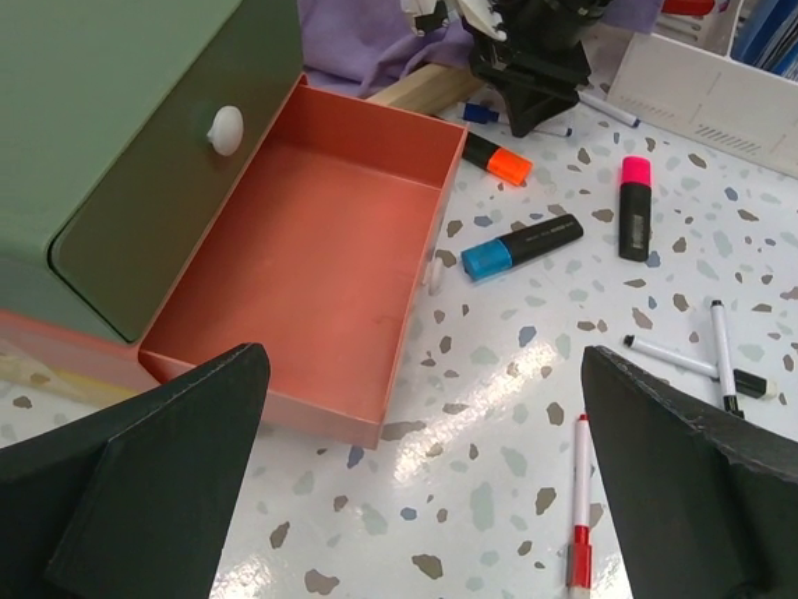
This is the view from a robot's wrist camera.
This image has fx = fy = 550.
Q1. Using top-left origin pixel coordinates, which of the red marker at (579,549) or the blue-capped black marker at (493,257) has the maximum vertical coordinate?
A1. The red marker

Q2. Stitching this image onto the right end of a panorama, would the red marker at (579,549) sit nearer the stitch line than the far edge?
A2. No

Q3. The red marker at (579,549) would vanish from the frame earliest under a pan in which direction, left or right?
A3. Left

